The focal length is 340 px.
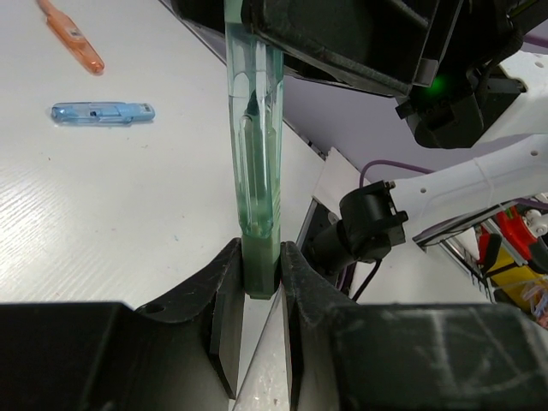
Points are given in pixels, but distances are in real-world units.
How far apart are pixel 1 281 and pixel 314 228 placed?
1.299 ft

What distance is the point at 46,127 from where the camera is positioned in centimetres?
33.7

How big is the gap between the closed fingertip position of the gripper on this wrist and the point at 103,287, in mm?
217

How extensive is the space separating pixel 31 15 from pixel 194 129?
0.735ft

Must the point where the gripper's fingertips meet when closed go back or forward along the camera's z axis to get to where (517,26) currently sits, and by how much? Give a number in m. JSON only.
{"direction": "forward", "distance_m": 0.051}

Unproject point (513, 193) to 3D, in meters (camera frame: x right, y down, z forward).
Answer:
(0.271, -0.020, 0.379)

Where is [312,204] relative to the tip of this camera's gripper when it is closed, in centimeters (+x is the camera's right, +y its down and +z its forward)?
(6.7, -2.7, 42.8)

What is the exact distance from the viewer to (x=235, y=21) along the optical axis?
7.5 centimetres

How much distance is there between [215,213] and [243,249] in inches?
12.37

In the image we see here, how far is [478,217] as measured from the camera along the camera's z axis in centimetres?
66.8

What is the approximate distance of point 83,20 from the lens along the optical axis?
443 millimetres

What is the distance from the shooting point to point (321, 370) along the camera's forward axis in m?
0.030

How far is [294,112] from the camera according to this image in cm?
70.3

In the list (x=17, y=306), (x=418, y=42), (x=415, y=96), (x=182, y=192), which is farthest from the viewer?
(x=182, y=192)

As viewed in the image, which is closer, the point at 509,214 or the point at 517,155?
the point at 517,155

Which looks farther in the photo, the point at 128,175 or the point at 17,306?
the point at 128,175

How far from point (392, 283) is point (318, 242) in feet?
0.722

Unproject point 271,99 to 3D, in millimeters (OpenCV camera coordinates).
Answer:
(-1, -29, 89)

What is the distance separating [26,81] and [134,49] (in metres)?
0.176

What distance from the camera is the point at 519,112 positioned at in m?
0.253

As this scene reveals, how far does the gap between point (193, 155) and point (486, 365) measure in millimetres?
450

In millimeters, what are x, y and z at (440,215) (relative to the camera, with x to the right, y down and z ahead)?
(197, 6, 401)

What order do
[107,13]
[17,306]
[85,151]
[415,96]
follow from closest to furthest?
1. [17,306]
2. [415,96]
3. [85,151]
4. [107,13]

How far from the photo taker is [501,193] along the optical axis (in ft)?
1.250

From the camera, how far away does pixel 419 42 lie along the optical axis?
0.118m

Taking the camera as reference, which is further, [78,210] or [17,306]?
[78,210]

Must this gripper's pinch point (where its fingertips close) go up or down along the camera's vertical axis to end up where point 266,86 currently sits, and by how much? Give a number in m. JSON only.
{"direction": "up", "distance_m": 0.048}
